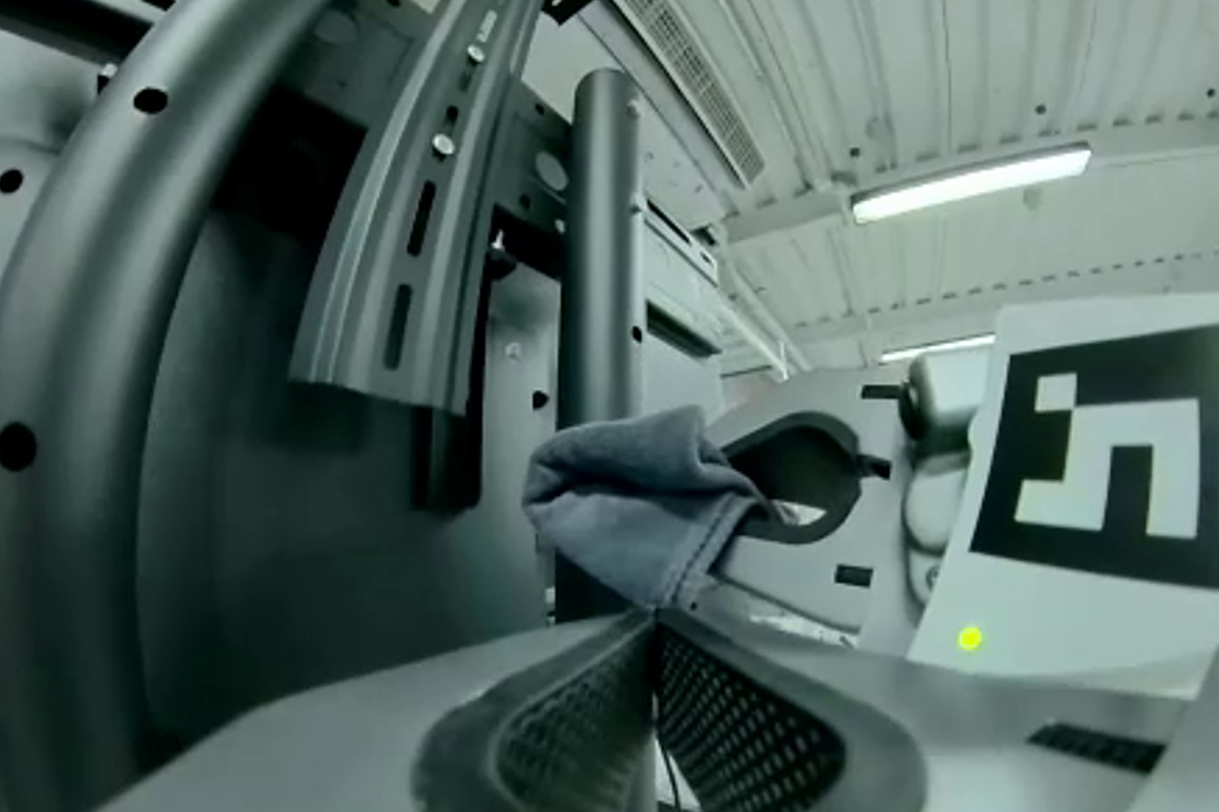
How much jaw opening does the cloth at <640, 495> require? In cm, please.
7
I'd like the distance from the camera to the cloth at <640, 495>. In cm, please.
15
